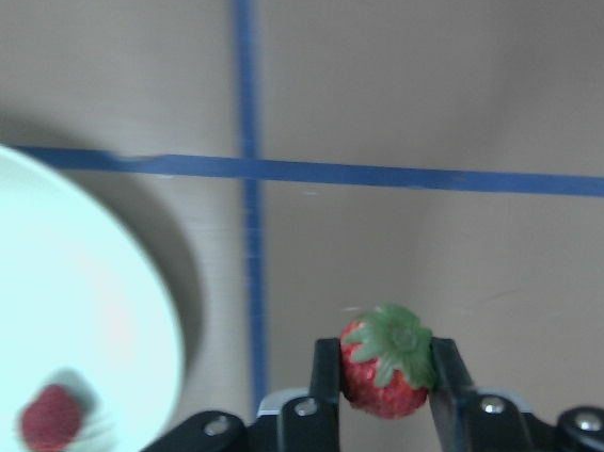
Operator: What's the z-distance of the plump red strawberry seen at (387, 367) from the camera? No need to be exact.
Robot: The plump red strawberry seen at (387, 367) appears at a camera distance of 0.14 m.
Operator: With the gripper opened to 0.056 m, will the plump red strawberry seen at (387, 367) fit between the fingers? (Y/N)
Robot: Y.
